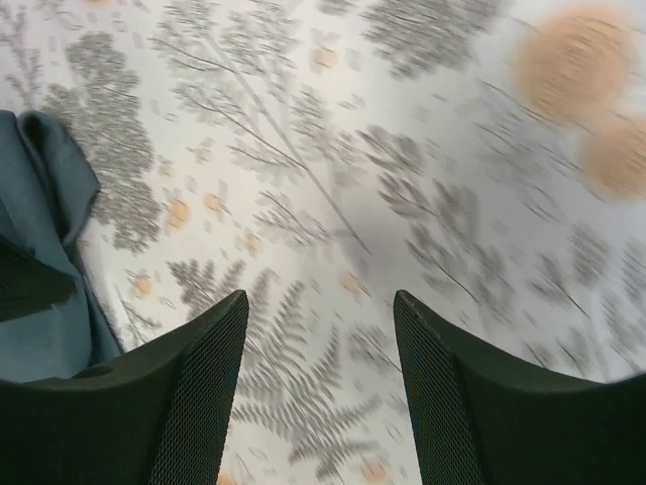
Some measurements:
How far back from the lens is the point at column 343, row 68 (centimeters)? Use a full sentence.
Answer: Seen from the camera, the point at column 343, row 68 lies at a depth of 18 cm.
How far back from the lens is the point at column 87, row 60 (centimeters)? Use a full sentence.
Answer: Seen from the camera, the point at column 87, row 60 lies at a depth of 23 cm.
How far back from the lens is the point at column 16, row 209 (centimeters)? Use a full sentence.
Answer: Seen from the camera, the point at column 16, row 209 lies at a depth of 24 cm.
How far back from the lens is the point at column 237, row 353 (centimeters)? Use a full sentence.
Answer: Seen from the camera, the point at column 237, row 353 lies at a depth of 13 cm.
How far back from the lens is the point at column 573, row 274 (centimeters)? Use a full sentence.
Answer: Seen from the camera, the point at column 573, row 274 lies at a depth of 16 cm.
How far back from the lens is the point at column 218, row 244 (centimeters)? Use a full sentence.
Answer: Seen from the camera, the point at column 218, row 244 lies at a depth of 23 cm.
